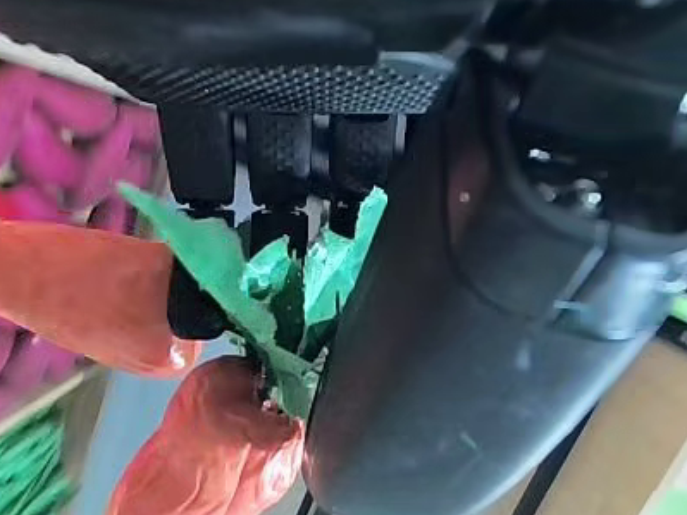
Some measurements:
Operator: whats closer to the camera the surface at (290, 421) or the surface at (266, 64)
Use a full sentence.
Robot: Checking the surface at (290, 421) against the surface at (266, 64), the one with less depth is the surface at (266, 64).
Operator: whats closer to the camera the surface at (360, 352) or the surface at (329, 235)
Use a full sentence.
Robot: Checking the surface at (360, 352) against the surface at (329, 235), the one with less depth is the surface at (360, 352).
Operator: whats closer to the camera the surface at (352, 465) or the surface at (656, 300)
Use a full sentence.
Robot: Checking the surface at (352, 465) against the surface at (656, 300), the one with less depth is the surface at (656, 300).
Operator: What's the camera's distance to the surface at (374, 86)? Use a full sentence.
Robot: The picture puts the surface at (374, 86) at a depth of 71 millimeters.
